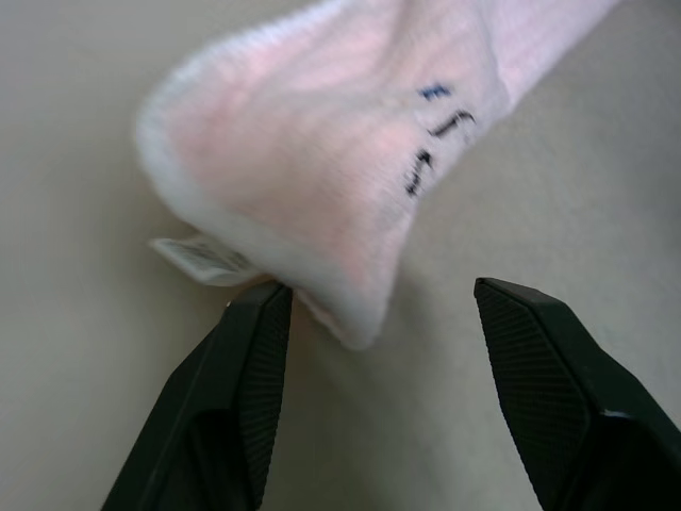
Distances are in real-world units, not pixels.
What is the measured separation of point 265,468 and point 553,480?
0.160 ft

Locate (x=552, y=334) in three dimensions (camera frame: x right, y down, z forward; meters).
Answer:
(0.036, 0.013, 0.070)

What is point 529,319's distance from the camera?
0.08 m

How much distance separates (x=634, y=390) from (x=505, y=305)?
2.9 cm

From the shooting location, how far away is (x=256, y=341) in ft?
0.23

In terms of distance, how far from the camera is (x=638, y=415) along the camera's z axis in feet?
0.19

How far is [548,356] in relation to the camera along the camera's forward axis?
69 millimetres

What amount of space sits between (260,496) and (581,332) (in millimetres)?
61

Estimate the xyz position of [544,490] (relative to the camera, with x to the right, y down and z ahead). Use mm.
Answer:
(35, 40, 71)

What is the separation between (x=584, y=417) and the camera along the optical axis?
0.06 m

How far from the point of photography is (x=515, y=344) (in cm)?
8.1

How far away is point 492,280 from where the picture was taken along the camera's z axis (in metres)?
0.10

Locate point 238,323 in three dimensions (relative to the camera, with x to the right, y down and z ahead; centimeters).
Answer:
(-1.8, 1.2, 7.3)

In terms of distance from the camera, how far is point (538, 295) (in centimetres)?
8.4

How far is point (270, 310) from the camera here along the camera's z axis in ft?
0.26

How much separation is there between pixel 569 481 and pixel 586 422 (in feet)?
0.04
